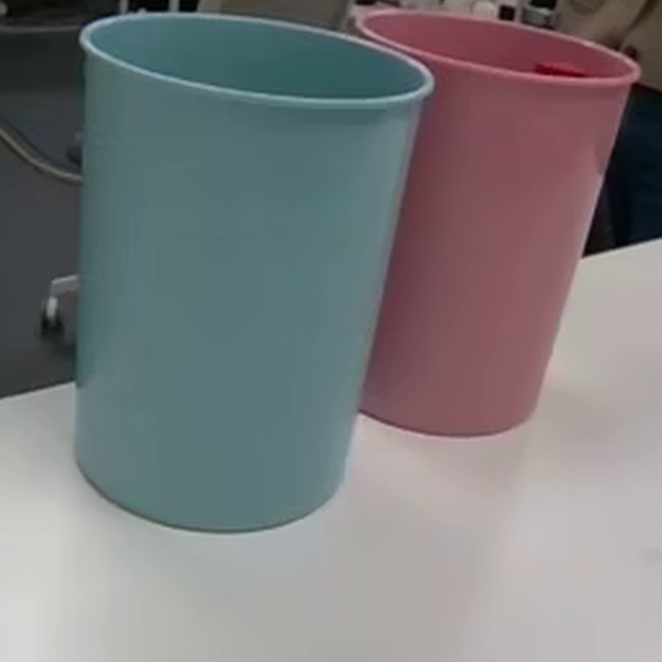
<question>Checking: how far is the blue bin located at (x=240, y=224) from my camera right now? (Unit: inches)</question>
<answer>15.5 inches</answer>
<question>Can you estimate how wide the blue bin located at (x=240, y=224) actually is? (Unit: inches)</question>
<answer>5.1 inches</answer>
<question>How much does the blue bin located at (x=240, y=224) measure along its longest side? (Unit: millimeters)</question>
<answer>250 millimeters</answer>
